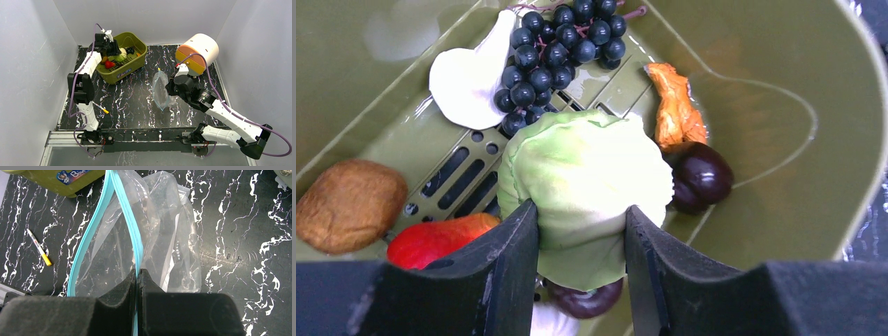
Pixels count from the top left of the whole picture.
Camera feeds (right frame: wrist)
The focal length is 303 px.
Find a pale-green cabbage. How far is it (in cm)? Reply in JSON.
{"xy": [586, 178], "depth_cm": 12.9}
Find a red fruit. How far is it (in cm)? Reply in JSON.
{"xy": [433, 238], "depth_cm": 19.7}
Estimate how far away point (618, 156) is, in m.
0.136
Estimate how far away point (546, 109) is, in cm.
26.7
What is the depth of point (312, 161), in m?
0.184
